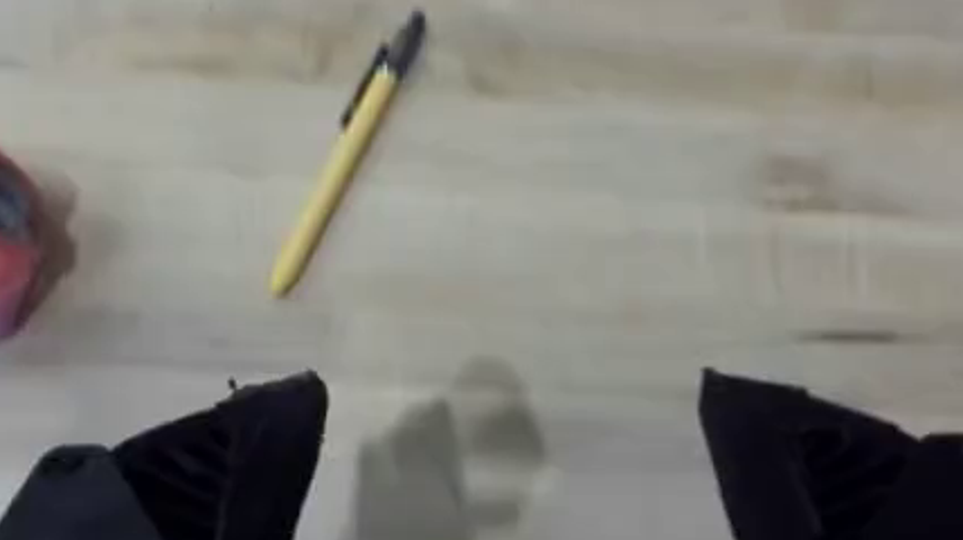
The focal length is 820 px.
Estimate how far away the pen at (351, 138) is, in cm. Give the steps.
Real span ≈ 14.3 cm
Opposite edges: (272, 289), (418, 12)
Span in the image = sqrt((418 - 272)^2 + (289 - 12)^2) = 313 px
Depth = focal length * real span / span in the image = 820 * 14.3 / 313 = 37.5 cm
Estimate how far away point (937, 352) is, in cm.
37.0
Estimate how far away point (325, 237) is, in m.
0.362
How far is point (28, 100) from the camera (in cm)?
36.4
